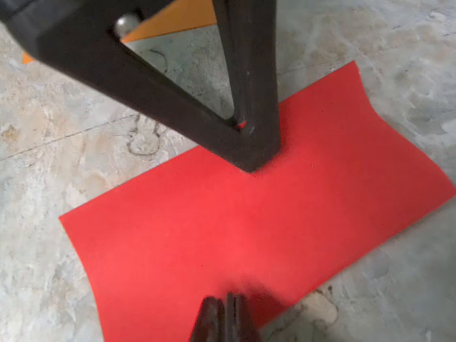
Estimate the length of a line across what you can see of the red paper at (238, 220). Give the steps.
Real span ≈ 12.1 cm
Edge pixels: (98, 313), (387, 123)
Apparent span = sqrt((387 - 98)^2 + (313 - 123)^2) = 346 px
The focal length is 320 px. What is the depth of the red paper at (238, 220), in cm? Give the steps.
Distance from the camera = focal length * real span / apparent span = 320 * 12.1 / 346 = 11.2 cm
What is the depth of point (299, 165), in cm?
12.0
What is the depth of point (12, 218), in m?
0.12
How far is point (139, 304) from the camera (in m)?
0.10
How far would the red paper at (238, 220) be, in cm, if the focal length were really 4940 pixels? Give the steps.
Distance from the camera = focal length * real span / apparent span = 4940 * 12.1 / 346 = 172.8 cm
